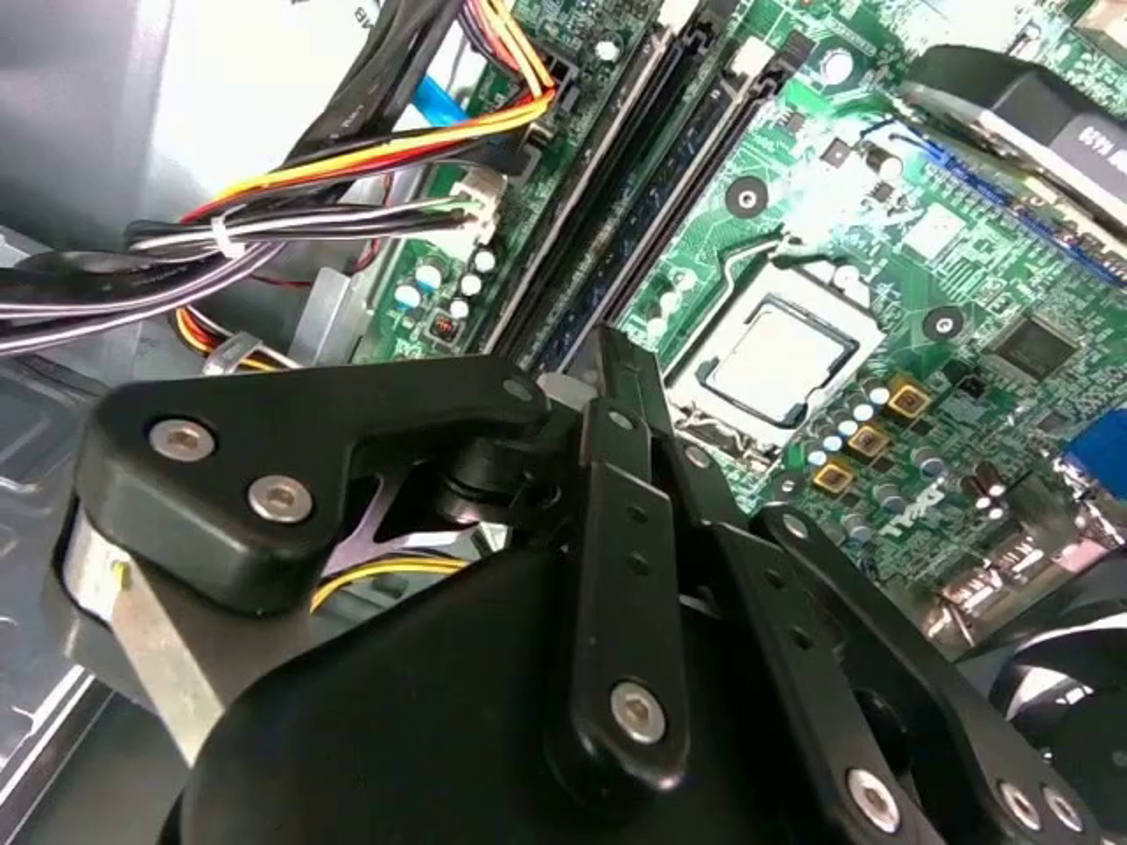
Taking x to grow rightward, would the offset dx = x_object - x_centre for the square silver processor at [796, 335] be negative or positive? positive
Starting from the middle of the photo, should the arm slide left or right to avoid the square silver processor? left
